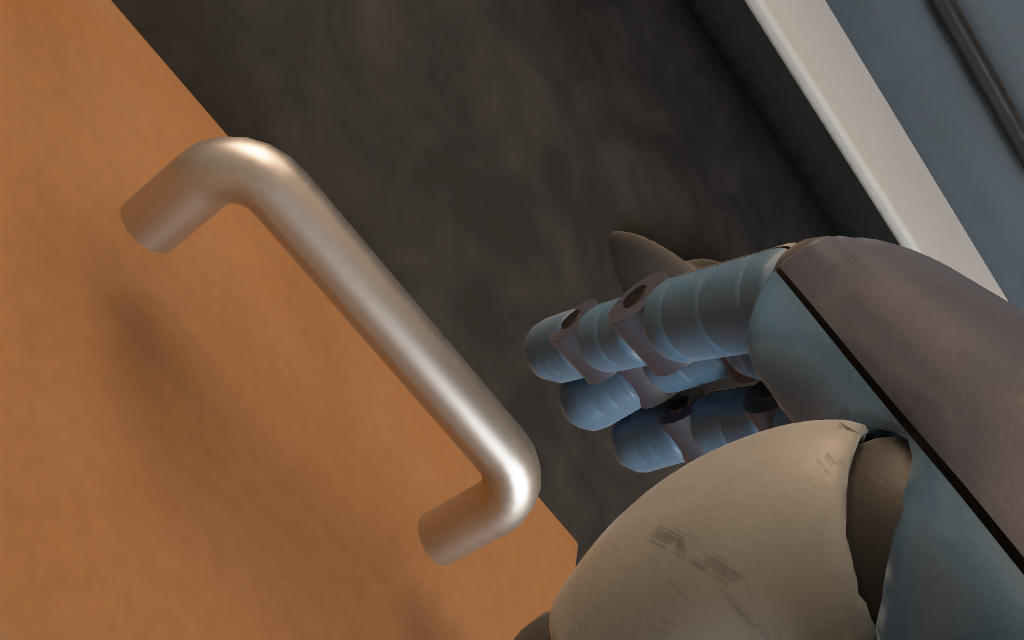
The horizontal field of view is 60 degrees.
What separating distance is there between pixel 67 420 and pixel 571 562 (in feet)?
0.596

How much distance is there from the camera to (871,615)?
2.94 inches

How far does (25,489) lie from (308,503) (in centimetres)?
6.9

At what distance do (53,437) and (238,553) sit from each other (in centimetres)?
4.4

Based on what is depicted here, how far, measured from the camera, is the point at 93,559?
0.157m

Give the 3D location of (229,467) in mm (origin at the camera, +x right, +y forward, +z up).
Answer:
(-62, 196, -33)

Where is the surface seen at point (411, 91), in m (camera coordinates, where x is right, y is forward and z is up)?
(-0.052, 0.457, 0.118)

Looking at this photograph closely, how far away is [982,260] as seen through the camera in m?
0.706

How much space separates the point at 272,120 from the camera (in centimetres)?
38.6

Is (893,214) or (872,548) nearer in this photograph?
(872,548)

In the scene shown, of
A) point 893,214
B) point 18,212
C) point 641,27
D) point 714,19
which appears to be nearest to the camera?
point 18,212

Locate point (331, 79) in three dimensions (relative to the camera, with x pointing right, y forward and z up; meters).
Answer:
(-0.085, 0.419, 0.114)

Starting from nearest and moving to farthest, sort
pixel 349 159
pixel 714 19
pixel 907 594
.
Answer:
1. pixel 907 594
2. pixel 349 159
3. pixel 714 19

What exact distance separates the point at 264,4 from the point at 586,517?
0.944 ft

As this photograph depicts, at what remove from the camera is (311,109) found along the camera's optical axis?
0.404 metres

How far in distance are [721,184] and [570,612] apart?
2.029ft

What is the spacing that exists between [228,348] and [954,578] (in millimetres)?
183

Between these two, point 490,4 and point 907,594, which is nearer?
point 907,594

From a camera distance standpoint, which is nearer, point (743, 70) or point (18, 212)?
point (18, 212)

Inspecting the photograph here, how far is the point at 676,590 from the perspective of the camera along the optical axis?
0.080 m

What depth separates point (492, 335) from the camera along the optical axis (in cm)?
43.8

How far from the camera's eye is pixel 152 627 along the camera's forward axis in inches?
6.29

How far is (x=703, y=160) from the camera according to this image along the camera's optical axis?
66.6 cm
